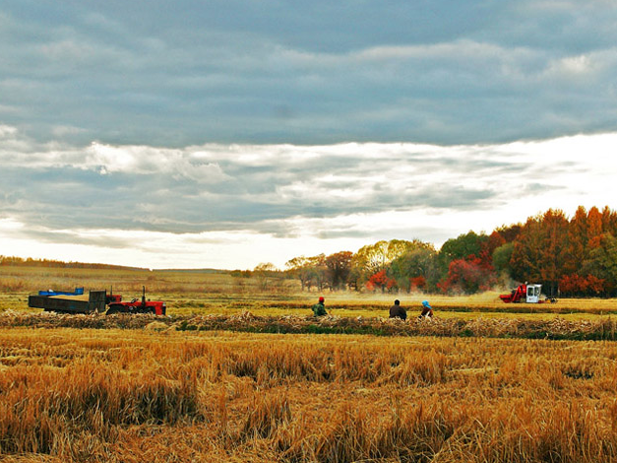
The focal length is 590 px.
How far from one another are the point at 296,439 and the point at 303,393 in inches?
175

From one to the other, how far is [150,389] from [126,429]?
48.7 inches

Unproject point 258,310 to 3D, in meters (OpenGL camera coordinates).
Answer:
(-3.58, -5.70, -42.05)

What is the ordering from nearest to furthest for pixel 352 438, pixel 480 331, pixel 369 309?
pixel 352 438, pixel 480 331, pixel 369 309

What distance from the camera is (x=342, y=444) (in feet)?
23.8

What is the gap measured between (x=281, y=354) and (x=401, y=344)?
612cm

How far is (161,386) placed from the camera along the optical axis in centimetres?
989

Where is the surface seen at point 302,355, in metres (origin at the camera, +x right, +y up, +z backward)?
(-0.15, -3.13, -14.78)

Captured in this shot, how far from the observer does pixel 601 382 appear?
12.8 meters

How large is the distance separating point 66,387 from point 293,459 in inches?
164

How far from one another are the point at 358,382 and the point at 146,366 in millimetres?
4654

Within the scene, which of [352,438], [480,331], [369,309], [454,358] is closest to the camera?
[352,438]

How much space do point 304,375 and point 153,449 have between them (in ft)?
20.8

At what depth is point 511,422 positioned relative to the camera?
7.33 meters

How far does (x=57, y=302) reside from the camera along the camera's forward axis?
32511 millimetres

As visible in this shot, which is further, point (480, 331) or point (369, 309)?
point (369, 309)

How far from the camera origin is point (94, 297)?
3223 centimetres

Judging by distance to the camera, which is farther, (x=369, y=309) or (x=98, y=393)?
(x=369, y=309)

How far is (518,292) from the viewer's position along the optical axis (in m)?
55.8

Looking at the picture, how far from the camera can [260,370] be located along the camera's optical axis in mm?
13317

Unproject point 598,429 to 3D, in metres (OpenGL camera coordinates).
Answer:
(3.53, -2.40, -6.96)

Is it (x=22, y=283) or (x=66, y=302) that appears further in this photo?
(x=22, y=283)

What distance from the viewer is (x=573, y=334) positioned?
81.8 ft
